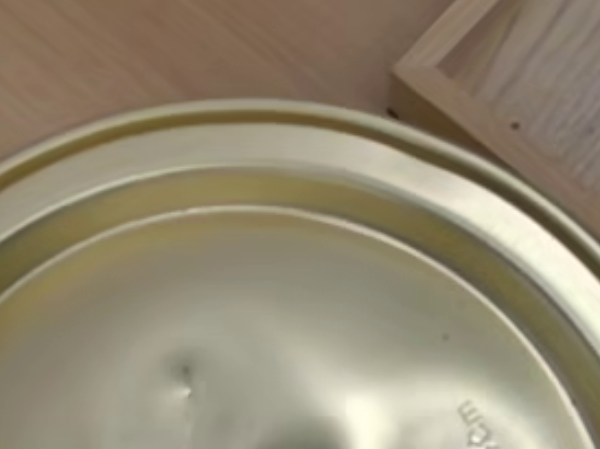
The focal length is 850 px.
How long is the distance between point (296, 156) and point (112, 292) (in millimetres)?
42

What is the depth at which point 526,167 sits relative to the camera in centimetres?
20.9

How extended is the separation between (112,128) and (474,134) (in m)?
0.092

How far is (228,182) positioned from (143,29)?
0.110 meters

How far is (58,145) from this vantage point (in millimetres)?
162

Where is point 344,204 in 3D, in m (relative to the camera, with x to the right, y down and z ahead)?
(0.008, -0.003, 0.159)

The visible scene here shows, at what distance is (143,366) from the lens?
148 mm

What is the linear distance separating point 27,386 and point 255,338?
0.043 meters

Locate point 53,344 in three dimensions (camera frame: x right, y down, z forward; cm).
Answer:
(-4.5, 2.2, 15.3)

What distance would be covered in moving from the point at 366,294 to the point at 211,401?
1.35 inches

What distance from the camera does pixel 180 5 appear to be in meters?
0.254

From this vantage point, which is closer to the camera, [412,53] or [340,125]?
[340,125]

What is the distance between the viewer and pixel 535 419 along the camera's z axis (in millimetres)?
146

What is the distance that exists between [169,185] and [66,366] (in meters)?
0.039

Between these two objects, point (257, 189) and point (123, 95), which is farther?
point (123, 95)

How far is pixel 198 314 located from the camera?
14.9 cm

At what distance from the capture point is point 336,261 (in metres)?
0.157

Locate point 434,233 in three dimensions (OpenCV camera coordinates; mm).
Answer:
(24, 2, 156)

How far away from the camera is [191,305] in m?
0.150

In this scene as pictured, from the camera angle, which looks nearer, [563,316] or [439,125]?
[563,316]

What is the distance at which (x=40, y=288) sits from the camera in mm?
160
